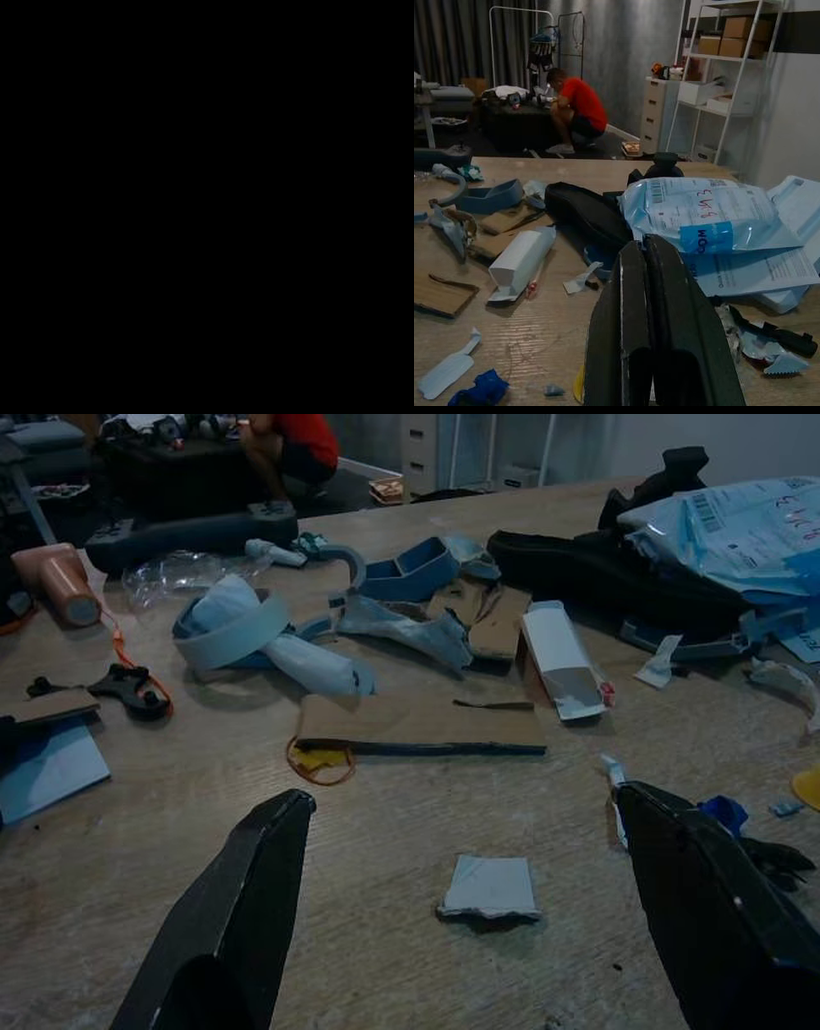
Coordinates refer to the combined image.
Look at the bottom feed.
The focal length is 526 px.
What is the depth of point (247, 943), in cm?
7.3
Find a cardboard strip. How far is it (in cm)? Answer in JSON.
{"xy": [416, 726], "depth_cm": 31.0}
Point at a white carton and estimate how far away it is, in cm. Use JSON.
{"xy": [563, 659], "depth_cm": 33.7}
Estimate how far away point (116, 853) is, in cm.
25.3
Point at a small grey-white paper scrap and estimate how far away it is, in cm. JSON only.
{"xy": [487, 887], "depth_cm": 23.2}
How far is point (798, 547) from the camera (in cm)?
37.7
